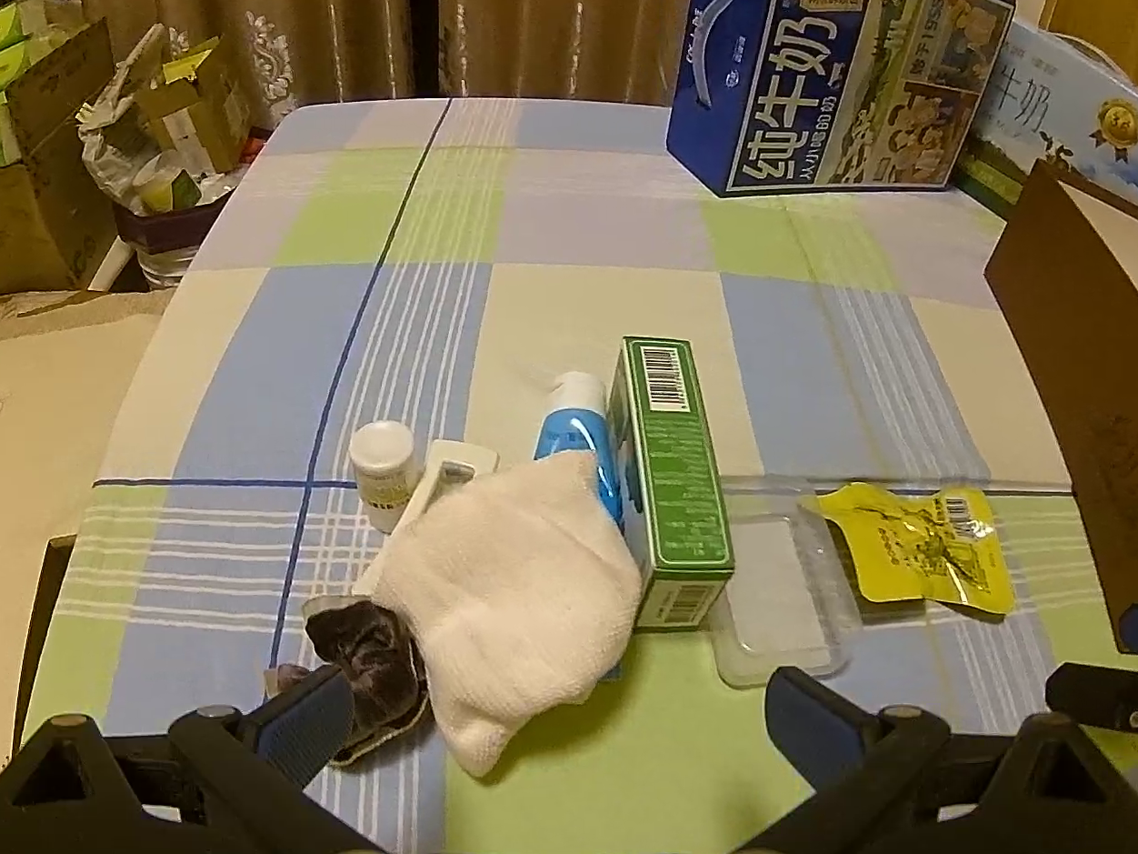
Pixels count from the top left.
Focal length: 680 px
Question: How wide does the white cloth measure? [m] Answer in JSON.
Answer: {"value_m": 0.077}

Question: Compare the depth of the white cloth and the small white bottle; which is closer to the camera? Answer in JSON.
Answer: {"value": "white cloth"}

